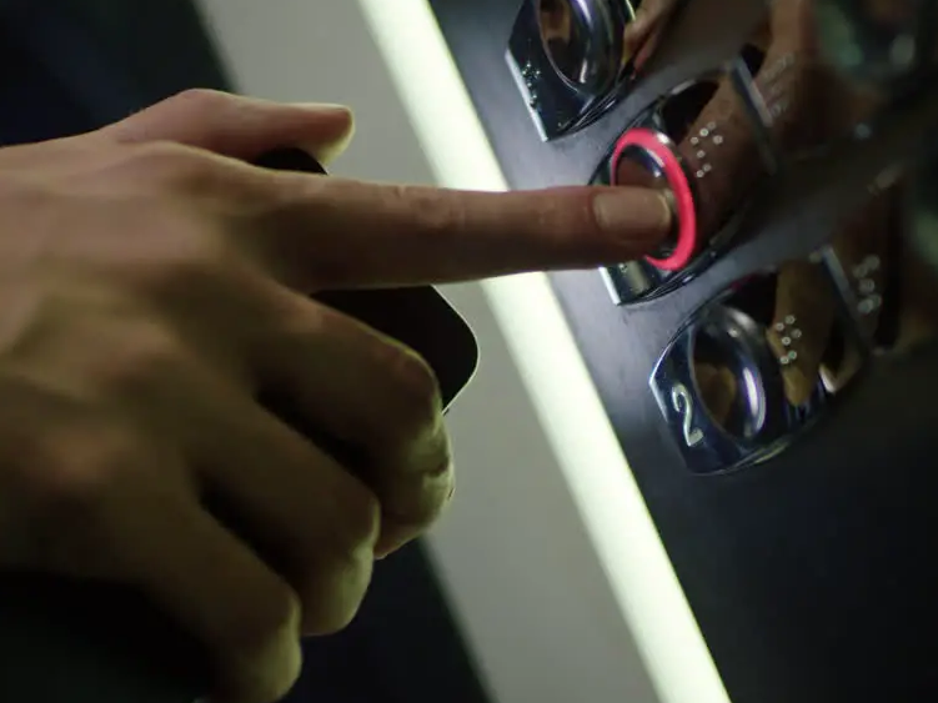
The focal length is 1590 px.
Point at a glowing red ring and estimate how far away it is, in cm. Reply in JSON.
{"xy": [676, 192], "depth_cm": 34.3}
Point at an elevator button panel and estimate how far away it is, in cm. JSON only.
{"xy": [916, 261], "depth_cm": 28.0}
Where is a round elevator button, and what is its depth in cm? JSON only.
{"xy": [877, 5], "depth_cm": 27.7}
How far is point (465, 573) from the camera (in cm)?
49.2
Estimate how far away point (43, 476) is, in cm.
29.5
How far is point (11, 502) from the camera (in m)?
0.294
